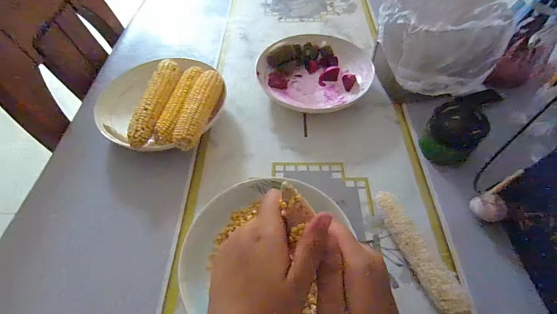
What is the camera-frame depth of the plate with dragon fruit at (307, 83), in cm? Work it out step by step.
Opposite edges: (255, 73), (374, 73)
Real size parallel to the image plane: about 22.1 cm
Size in the image = 374 - 255 = 119 px
Focal length: about 290 px
Distance = focal length * real size / size in the image = 290 * 22.1 / 119 = 53.9 cm
